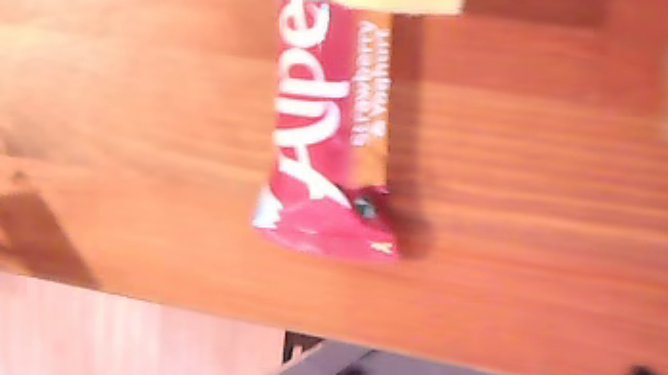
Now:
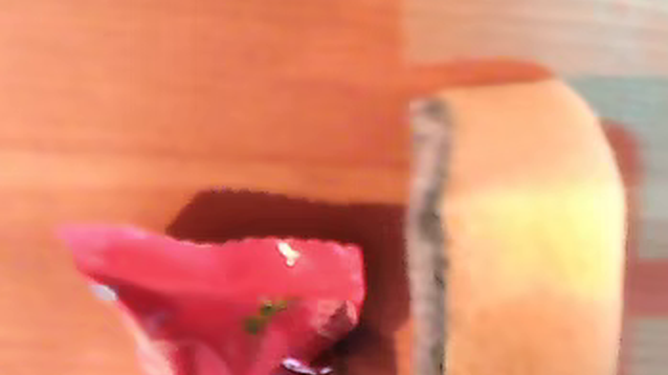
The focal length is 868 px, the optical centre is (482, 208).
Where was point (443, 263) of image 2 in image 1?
out of view
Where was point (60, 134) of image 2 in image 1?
out of view
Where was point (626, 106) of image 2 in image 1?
out of view
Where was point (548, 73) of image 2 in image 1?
out of view
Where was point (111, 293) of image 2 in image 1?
out of view
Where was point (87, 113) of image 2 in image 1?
out of view
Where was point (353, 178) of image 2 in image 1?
out of view
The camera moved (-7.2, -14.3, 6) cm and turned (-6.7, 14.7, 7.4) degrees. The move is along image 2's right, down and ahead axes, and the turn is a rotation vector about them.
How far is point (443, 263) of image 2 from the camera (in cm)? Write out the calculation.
Same point in image 1: out of view, so can't triangulate
Depth by eye ≈ 10.0 cm
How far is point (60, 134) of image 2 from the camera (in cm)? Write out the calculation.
Same point in image 1: out of view, so can't triangulate
Depth by eye ≈ 14.7 cm
